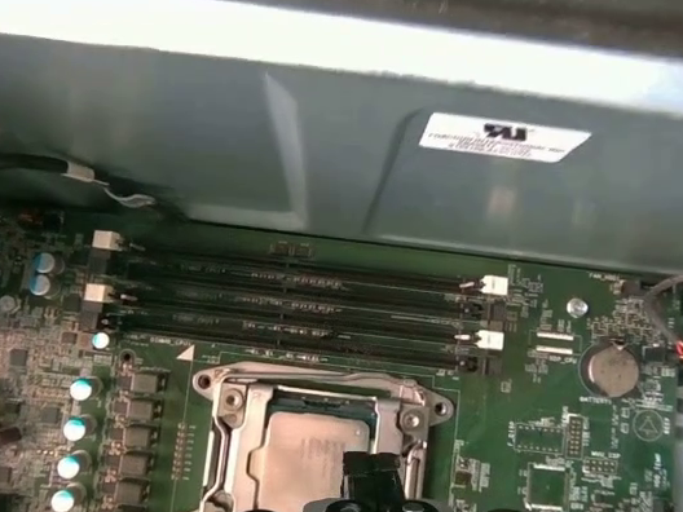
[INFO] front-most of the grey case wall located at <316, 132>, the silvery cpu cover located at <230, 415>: the grey case wall
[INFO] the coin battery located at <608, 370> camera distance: 8 inches
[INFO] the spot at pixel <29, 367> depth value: 8 inches
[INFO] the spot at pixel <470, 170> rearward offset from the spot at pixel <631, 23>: 2 inches
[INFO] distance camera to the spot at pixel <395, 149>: 5 inches
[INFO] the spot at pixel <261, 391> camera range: 8 inches
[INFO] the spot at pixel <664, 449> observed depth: 8 inches
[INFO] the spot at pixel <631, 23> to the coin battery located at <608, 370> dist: 7 inches
